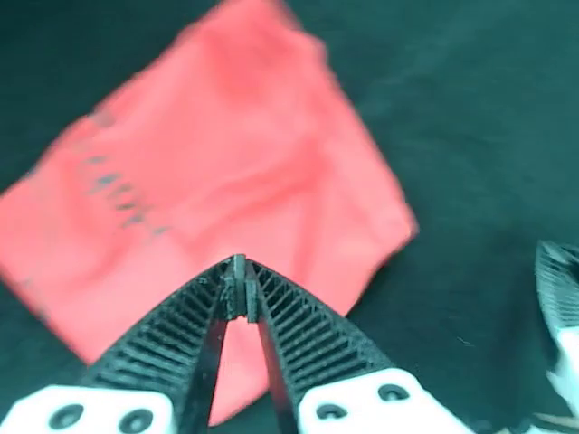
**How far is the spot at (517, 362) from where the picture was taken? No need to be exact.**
218 mm

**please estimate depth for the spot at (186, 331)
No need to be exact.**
97 mm

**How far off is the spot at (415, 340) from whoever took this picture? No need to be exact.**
216 mm

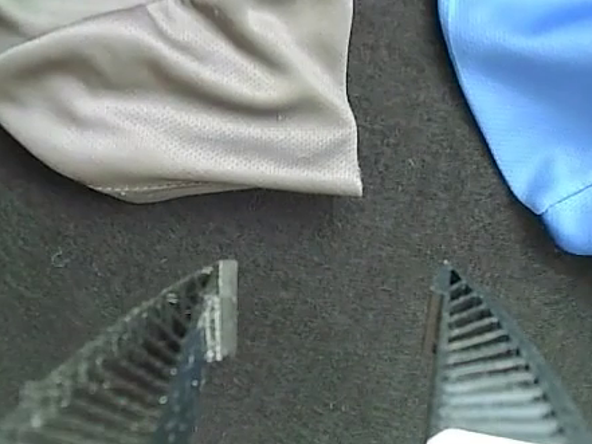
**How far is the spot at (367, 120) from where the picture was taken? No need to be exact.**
214 mm

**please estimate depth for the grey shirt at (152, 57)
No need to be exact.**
180 mm

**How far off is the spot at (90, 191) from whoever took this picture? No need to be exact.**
219 mm

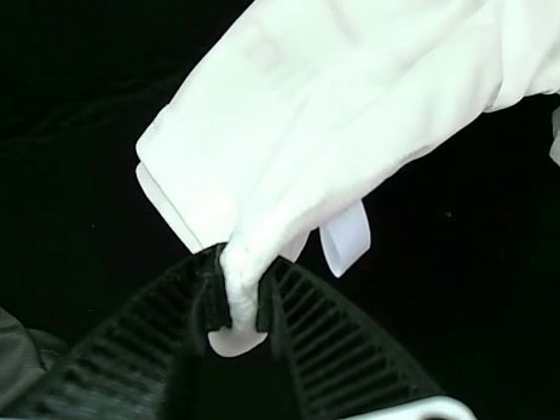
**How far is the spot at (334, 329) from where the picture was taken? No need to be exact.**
105 mm

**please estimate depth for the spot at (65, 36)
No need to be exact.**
234 mm

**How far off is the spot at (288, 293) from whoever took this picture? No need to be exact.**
118 mm

